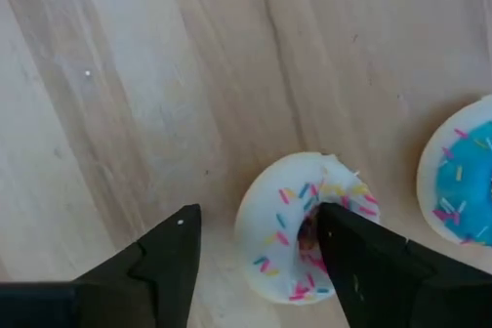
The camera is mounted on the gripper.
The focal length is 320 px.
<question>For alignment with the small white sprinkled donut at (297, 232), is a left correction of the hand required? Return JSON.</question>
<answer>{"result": false}</answer>
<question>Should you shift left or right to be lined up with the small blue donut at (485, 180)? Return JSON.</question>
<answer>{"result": "right"}</answer>
